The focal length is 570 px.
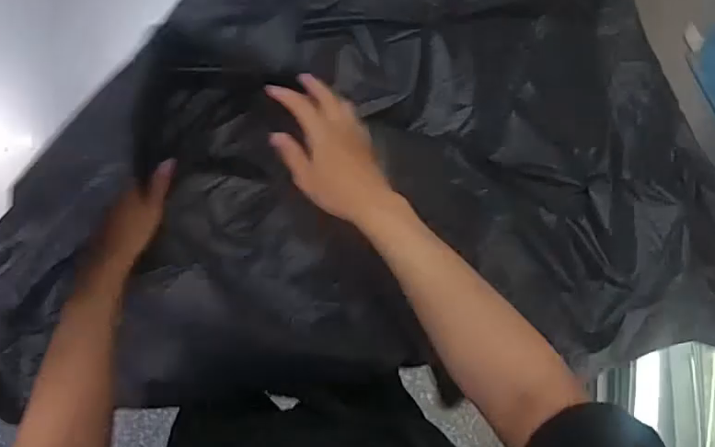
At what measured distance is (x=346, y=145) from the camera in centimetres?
55.9

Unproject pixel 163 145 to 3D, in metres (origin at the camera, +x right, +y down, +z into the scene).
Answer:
(-0.221, -0.085, 0.613)

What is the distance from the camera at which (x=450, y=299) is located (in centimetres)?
45.8

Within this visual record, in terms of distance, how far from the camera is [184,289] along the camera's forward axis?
2.150 ft

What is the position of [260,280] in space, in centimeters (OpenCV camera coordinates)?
(-11.3, 6.8, 66.0)

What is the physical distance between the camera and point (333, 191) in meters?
0.538

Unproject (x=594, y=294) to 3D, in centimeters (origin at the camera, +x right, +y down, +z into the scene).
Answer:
(32.2, 10.4, 72.3)

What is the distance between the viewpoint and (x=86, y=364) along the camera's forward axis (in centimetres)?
43.9

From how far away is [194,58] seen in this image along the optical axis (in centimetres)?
59.9

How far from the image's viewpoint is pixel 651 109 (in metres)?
0.739

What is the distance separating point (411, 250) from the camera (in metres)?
0.496

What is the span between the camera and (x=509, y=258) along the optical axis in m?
0.711
